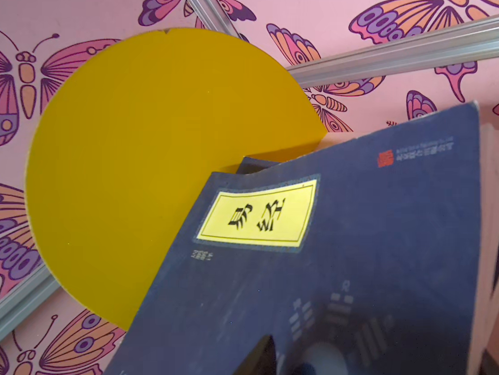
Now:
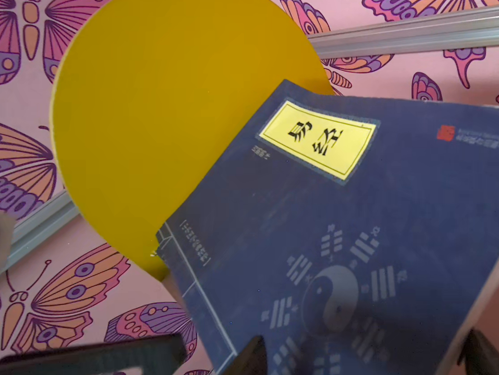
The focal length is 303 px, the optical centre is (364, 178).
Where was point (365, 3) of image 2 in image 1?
[352, 29]
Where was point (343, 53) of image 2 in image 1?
[335, 79]
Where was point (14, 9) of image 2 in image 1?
[10, 71]
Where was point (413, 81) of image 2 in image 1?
[407, 99]
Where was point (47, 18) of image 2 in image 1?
[43, 77]
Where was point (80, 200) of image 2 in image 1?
[60, 273]
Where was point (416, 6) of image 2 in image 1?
[402, 27]
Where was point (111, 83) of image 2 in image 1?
[87, 148]
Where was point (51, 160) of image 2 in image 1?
hidden
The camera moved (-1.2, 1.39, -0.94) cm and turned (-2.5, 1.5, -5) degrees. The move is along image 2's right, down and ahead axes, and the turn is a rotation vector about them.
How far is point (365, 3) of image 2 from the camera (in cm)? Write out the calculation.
Match in image 1: (352, 29)
Lens distortion: small, but non-square pixels can throw off triangulation
Estimated depth ≈ 43.2 cm
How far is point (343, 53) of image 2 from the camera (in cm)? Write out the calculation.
Match in image 1: (335, 79)
Lens distortion: small, but non-square pixels can throw off triangulation
Estimated depth ≈ 46.8 cm
